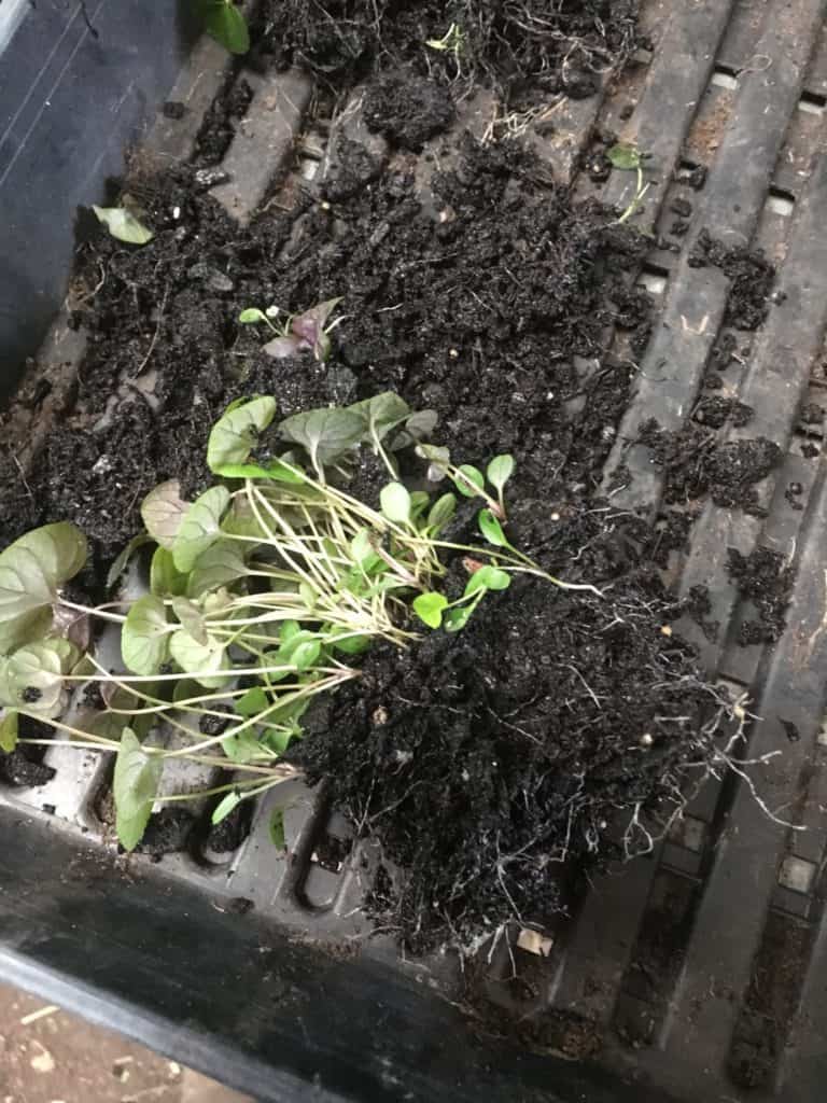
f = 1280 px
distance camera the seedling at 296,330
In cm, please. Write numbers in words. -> thirty-five centimetres
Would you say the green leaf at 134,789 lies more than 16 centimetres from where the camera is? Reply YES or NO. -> YES
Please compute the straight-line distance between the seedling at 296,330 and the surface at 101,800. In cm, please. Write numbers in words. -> fourteen centimetres
